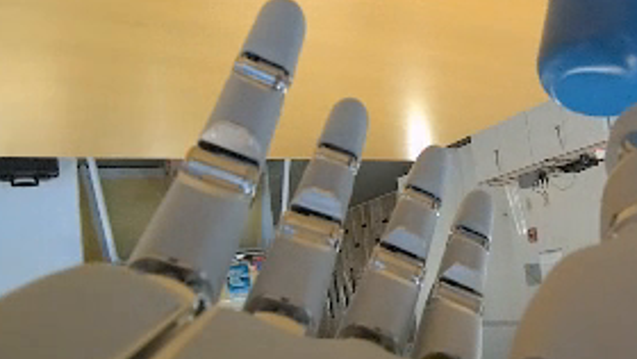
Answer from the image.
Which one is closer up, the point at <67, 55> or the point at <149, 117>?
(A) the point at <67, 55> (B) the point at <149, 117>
(A) the point at <67, 55>
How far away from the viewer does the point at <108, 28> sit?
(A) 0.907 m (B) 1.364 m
(A) 0.907 m
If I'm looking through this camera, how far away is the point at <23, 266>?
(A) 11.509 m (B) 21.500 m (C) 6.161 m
(C) 6.161 m
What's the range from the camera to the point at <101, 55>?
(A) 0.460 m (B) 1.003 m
(B) 1.003 m
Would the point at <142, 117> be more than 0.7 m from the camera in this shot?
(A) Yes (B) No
(A) Yes
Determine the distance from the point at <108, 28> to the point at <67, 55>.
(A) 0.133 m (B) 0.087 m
(A) 0.133 m
